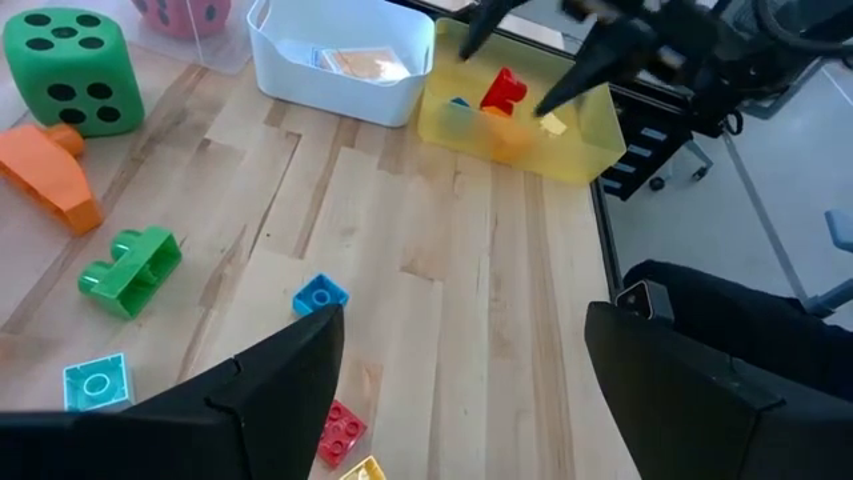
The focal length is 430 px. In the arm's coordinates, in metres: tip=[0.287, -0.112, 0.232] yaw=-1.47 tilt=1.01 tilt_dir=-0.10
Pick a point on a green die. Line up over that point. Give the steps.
Green die: at (63, 42)
Going straight down, the gripper lands at: (340, 469)
Offset right in the image ≈ -0.268 m
Offset up in the image ≈ 0.285 m
Image right, in the arm's axes = (cos(yaw), sin(yaw)) = (cos(-1.47), sin(-1.47)) = (0.101, -0.995)
Image up, in the arm's axes = (-sin(yaw), cos(yaw)) = (0.995, 0.101)
Move = offset right * image right + offset up * image up = -0.268 * (0.101, -0.995) + 0.285 * (0.995, 0.101) = (0.257, 0.295) m
Goal = tip + move = (0.287, -0.112) + (0.257, 0.295) = (0.544, 0.183) m
Distance to move = sqrt(0.257^2 + 0.295^2) = 0.391 m
Lined up to begin with (within 0.02 m)? 0.391 >= 0.02, so no
